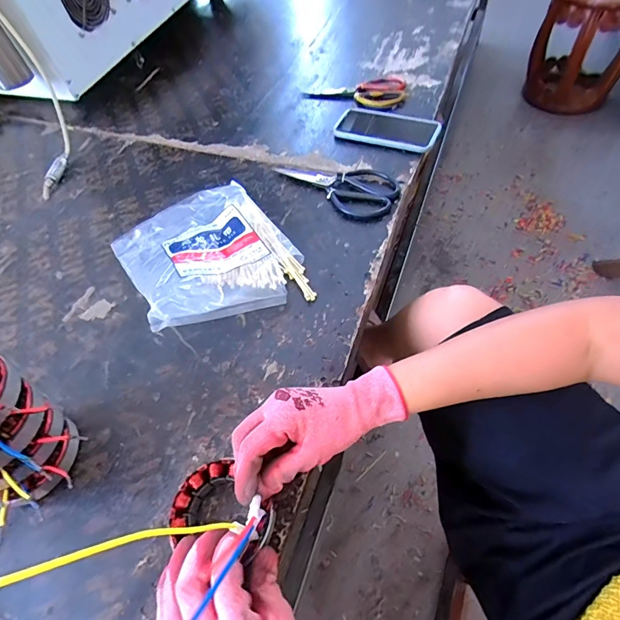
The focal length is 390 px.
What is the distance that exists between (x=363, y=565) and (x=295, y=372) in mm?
588

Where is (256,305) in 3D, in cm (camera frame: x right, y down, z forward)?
(-6.2, -0.5, 45.1)

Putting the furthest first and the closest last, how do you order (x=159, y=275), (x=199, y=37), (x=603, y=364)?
(x=199, y=37)
(x=159, y=275)
(x=603, y=364)

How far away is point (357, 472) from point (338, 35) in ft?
3.304

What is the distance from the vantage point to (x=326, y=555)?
798mm

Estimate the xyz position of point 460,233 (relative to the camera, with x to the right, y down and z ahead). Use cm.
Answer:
(46.8, -23.9, 120.3)

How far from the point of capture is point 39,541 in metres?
0.361

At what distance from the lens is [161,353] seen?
0.458m

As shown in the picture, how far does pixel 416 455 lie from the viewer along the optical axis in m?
0.878

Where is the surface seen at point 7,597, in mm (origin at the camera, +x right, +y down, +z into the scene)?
(-255, 242, 334)

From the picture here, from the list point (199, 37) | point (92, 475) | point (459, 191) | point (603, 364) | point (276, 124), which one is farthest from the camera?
point (459, 191)

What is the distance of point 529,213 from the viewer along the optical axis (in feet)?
3.989

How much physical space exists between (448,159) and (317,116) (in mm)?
848

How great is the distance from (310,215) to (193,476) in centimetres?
37.3

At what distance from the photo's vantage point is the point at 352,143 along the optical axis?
64.9 centimetres

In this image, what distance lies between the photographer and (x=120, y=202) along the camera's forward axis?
2.040 feet

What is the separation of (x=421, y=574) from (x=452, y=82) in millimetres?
1518

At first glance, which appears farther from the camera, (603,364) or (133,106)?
(133,106)

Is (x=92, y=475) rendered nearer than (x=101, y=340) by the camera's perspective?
Yes

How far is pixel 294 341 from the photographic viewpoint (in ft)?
1.472

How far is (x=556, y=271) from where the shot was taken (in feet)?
3.608

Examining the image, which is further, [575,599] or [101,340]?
[101,340]

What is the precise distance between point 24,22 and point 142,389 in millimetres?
625
